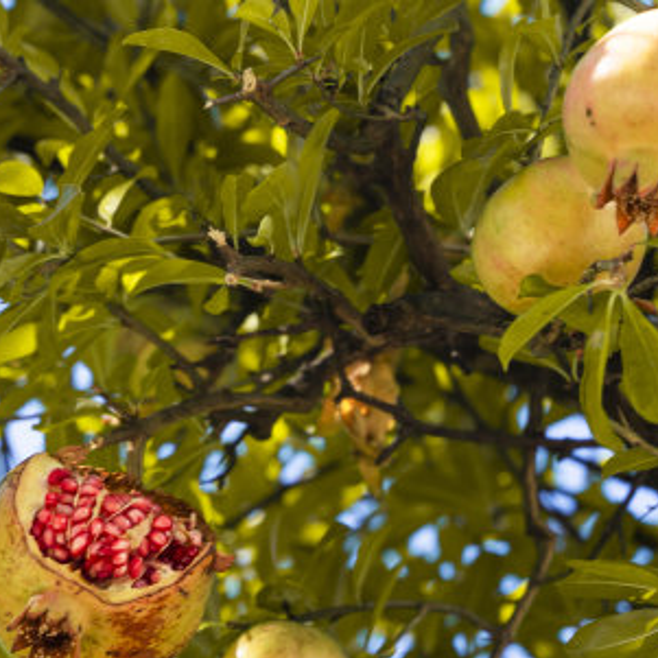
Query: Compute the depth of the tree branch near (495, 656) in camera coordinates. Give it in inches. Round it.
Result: 35
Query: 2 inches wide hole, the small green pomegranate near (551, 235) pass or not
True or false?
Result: false
